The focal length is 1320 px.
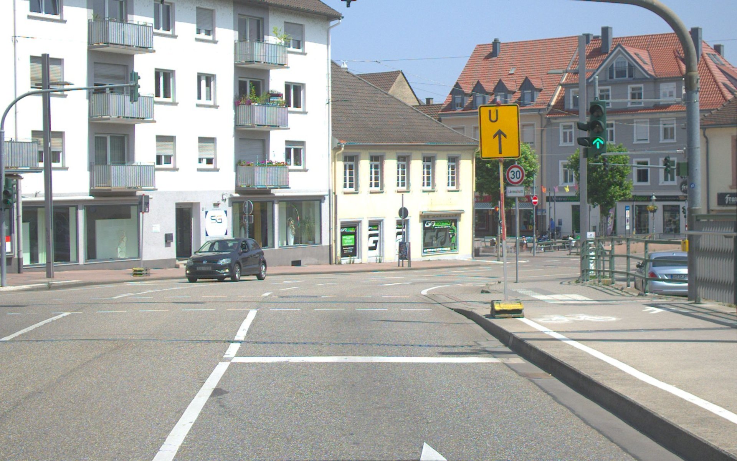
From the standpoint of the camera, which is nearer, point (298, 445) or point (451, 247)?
point (298, 445)

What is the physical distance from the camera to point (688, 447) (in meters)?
8.41

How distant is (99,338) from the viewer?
16.7 m

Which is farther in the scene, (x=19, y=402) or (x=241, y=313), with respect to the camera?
(x=241, y=313)

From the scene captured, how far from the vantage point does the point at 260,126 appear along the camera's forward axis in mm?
59893

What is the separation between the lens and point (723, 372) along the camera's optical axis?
11.5 m

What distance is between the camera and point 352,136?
220 ft

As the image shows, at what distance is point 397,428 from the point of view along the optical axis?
9474 mm

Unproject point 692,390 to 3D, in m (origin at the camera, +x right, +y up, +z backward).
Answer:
(2.60, -1.30, -10.47)

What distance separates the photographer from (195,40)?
56.8 meters

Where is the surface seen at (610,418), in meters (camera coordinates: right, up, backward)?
(1.88, -1.47, -10.11)

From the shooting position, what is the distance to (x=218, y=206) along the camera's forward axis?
5829 cm

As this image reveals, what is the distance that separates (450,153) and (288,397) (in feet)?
206

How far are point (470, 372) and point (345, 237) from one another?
53.5 metres

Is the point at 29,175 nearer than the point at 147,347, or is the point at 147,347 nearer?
the point at 147,347

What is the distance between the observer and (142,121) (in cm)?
5354

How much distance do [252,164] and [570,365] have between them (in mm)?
48186

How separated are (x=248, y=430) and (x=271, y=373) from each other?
362 centimetres

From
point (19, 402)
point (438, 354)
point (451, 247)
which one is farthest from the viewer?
point (451, 247)

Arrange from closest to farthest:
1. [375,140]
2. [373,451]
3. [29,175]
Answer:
[373,451]
[29,175]
[375,140]

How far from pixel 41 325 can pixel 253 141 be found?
42.2 metres

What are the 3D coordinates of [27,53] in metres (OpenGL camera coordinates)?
(-12.19, 6.13, -47.29)

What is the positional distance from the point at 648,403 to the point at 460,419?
1.41 metres
